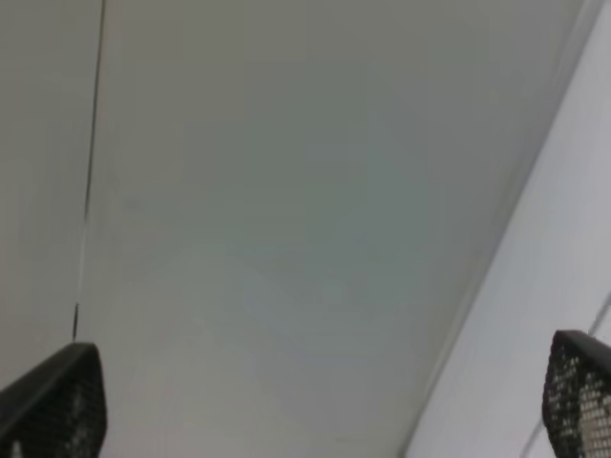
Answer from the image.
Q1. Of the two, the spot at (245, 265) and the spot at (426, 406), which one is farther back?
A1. the spot at (426, 406)

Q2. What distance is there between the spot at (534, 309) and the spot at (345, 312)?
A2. 0.190 metres

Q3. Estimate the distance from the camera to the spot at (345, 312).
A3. 0.631 metres

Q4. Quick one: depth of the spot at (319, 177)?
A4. 0.546 metres

